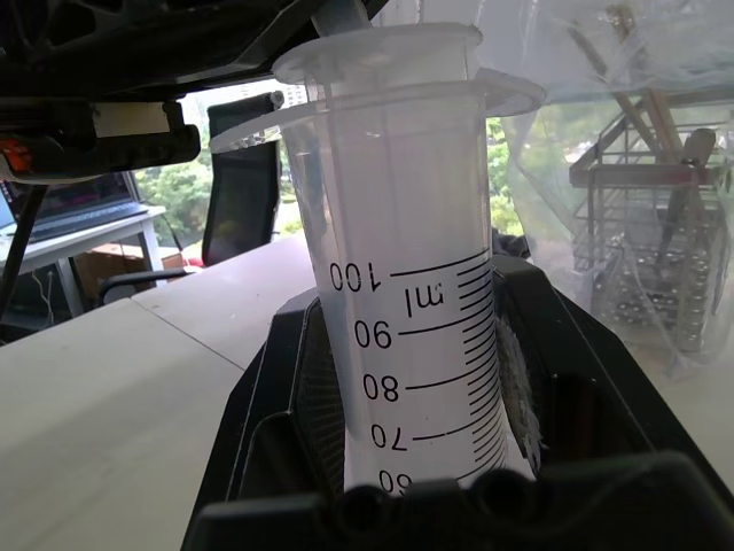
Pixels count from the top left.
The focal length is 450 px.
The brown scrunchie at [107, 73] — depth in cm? Can't see any brown scrunchie
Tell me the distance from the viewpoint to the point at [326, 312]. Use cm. 8.5
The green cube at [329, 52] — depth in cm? Green cube not found
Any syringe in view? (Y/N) Y
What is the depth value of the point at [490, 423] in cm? 8.8
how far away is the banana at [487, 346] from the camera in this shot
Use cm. Not in view
